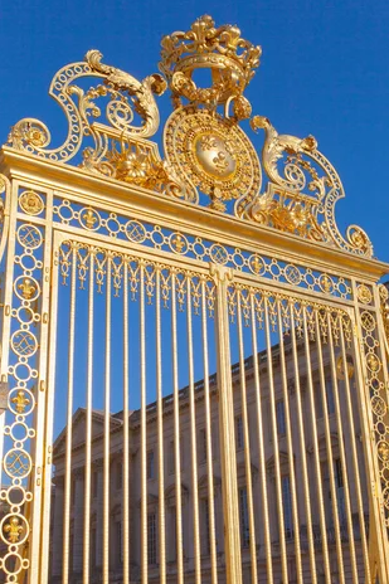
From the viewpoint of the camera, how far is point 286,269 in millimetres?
7062

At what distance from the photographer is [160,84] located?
6803mm

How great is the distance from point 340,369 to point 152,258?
2.17 m

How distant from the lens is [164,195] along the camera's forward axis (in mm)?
6316

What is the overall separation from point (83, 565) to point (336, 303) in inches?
138

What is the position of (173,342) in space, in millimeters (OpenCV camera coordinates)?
(-167, 397, 6075)

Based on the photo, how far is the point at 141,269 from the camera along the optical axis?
6096 millimetres

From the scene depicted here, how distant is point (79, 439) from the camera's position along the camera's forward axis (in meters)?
14.6

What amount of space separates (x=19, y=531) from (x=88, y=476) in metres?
0.64

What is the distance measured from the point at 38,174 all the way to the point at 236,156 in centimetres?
209

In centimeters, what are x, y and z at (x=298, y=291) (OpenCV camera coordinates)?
(94, -1, 700)

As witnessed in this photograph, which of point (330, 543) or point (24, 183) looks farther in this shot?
point (330, 543)

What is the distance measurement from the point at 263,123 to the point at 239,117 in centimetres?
25

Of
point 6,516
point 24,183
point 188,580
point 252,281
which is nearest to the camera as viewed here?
point 6,516

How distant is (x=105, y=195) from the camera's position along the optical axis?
6.07m

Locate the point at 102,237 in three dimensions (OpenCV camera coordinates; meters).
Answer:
(-0.70, -0.42, 5.93)

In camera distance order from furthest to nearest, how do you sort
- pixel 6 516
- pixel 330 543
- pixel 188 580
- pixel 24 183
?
pixel 330 543
pixel 188 580
pixel 24 183
pixel 6 516

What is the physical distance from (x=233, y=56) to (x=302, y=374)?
38.0 ft

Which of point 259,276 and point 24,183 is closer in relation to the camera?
point 24,183

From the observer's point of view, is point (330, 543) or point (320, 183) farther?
point (330, 543)

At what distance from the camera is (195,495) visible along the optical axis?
226 inches

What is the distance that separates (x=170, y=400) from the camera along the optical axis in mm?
14188

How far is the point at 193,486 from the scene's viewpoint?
5573mm
